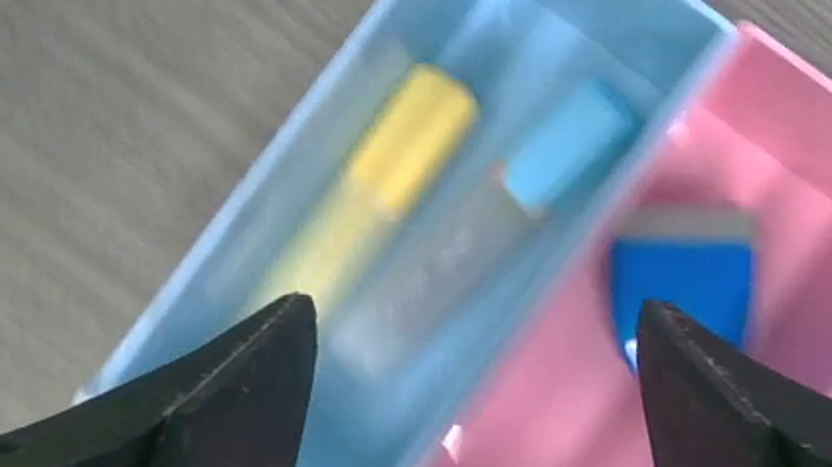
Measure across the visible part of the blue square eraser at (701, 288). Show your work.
Physical size ≈ 4.3 cm
Opposite edges: (609, 288), (753, 288)
Size in the image = 753 − 609 = 144 px
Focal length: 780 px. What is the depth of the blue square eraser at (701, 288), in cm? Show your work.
Distance from the camera = focal length × physical size / size in the image = 780 × 4.3 / 144 = 23.3 cm
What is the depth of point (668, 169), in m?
0.26
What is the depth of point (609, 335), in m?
0.25
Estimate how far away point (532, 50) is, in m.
0.26
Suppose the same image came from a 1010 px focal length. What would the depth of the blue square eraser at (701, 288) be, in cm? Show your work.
Distance from the camera = focal length × physical size / size in the image = 1010 × 4.3 / 144 = 30.2 cm
